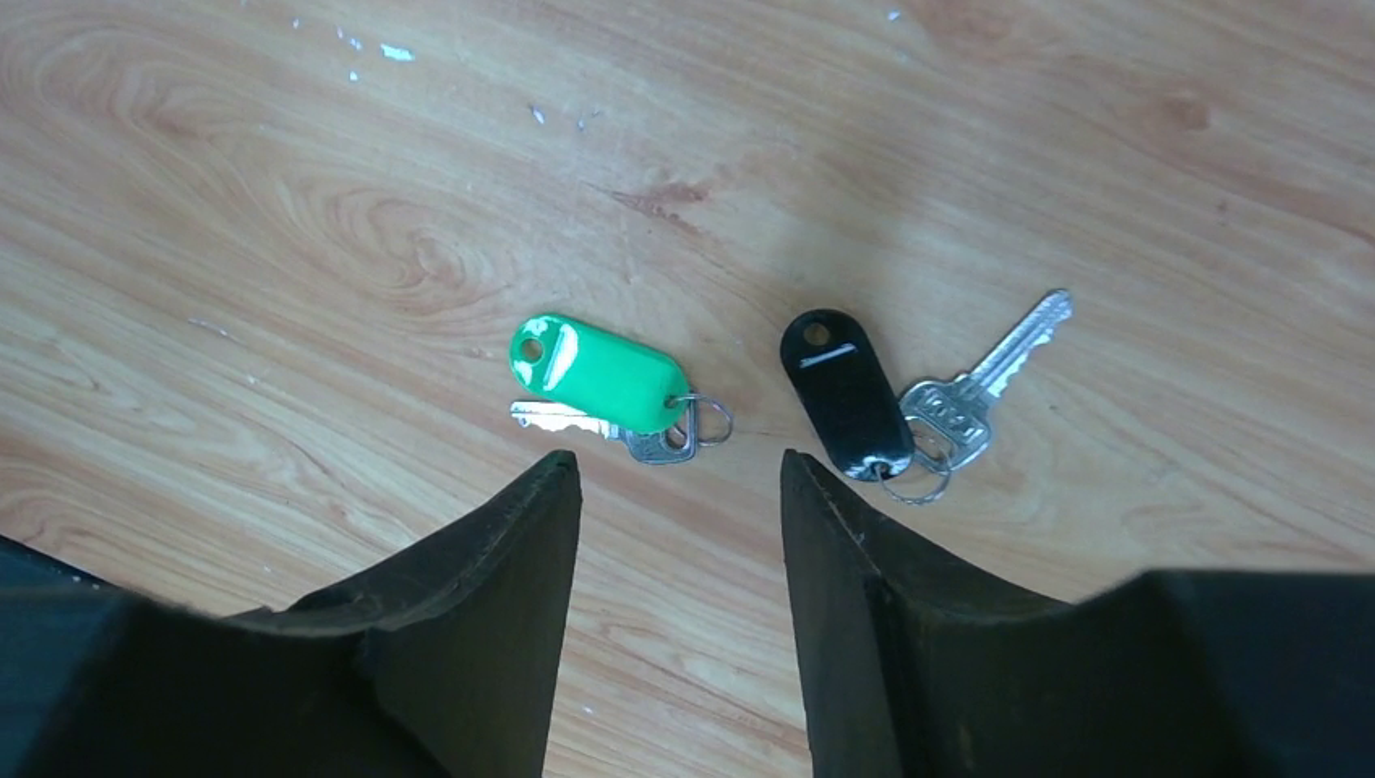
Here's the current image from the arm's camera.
Quick one: is the green key under 4 centimetres wide? True or false? Answer: true
Give the depth of the green key relative to the camera. Tell me briefly. Answer: In this image, the depth of the green key is roughly 18.0 centimetres.
Tell me how long the green key is, end to end. Tell me briefly. Answer: Measured end to end, the green key is approximately 4.9 centimetres.
